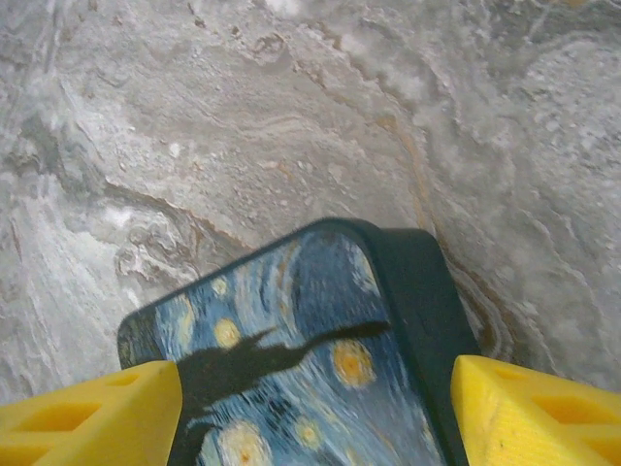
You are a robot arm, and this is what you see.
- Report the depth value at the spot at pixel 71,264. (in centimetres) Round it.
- 33 centimetres
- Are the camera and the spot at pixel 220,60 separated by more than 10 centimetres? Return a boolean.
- true
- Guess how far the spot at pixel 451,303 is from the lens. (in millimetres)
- 142 millimetres
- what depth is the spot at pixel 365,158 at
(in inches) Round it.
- 7 inches
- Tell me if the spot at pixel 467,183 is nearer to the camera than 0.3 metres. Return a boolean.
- true
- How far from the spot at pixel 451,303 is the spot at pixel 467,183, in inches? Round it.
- 2 inches
